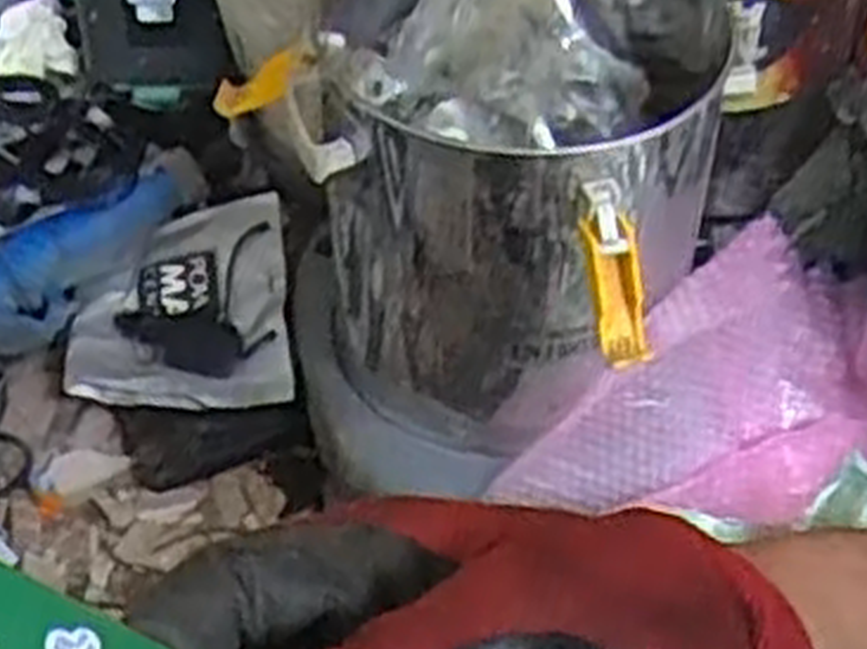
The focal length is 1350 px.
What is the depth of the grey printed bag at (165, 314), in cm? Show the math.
Edge pixels: (63, 357), (293, 357)
Real size ≈ 19.9 cm
Apparent size = 293 - 63 = 230 px
Distance = focal length * real size / apparent size = 1350 * 19.9 / 230 = 116.8 cm
